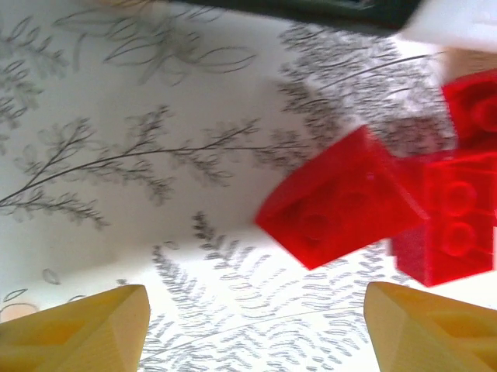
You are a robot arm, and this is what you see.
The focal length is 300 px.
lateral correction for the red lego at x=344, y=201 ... right
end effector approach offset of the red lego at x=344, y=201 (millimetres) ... 21
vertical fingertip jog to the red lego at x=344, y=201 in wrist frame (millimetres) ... 22 up
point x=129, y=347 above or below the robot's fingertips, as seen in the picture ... below
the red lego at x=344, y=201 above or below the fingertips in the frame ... above
